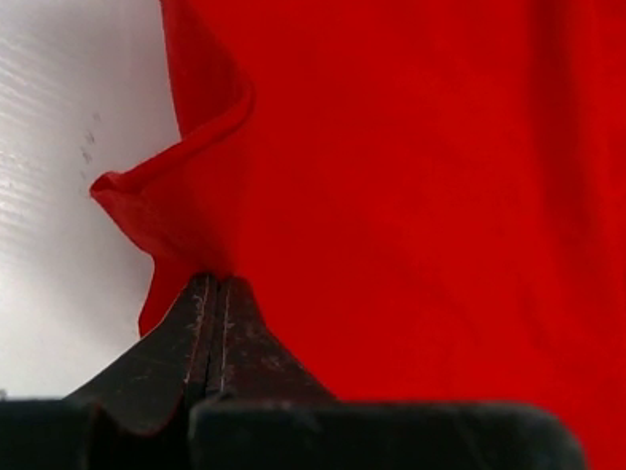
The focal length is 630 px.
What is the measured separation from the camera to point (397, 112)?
0.866ft

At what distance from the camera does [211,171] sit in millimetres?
219

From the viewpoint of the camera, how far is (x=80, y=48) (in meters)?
0.22

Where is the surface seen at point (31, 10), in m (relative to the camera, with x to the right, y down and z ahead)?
(-0.100, -0.080, 0.208)

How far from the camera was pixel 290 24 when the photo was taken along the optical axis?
240 mm

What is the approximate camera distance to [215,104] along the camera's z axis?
0.759ft

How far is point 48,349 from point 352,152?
0.15 m

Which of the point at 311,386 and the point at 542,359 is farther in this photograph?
the point at 542,359

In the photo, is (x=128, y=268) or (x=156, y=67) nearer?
(x=156, y=67)

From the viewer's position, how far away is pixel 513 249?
30.6 cm

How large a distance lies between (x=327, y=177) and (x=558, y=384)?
6.90 inches

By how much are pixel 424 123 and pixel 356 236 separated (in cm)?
5.6

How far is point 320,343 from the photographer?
0.941 feet

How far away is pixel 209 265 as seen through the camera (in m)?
0.16

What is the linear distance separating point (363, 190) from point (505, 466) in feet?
0.79

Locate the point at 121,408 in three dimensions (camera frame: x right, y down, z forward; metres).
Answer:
(-0.022, 0.020, 0.070)

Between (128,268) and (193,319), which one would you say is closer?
(193,319)
